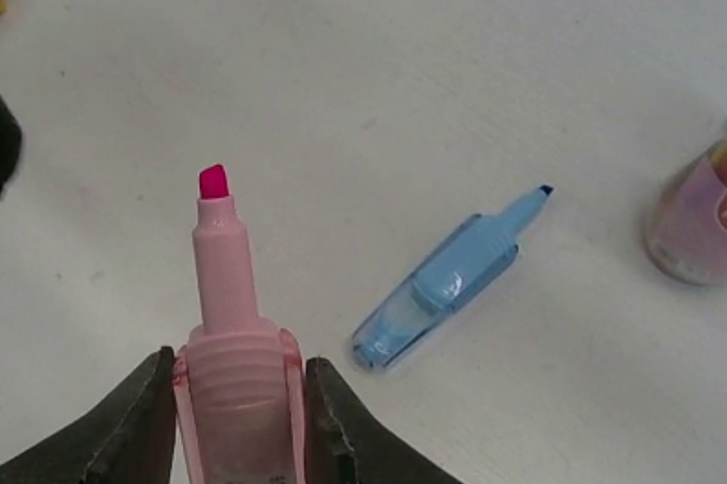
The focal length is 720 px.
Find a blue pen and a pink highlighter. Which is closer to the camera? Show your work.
Blue pen: pixel (480, 248), depth ≈ 30.7 cm
Pink highlighter: pixel (240, 365), depth ≈ 13.6 cm
Depths: 13.6 < 30.7
Answer: pink highlighter
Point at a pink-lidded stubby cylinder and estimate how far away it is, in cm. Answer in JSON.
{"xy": [724, 215], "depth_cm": 25.4}
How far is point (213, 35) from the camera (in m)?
0.39
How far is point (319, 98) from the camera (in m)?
0.36
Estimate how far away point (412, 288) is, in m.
0.31
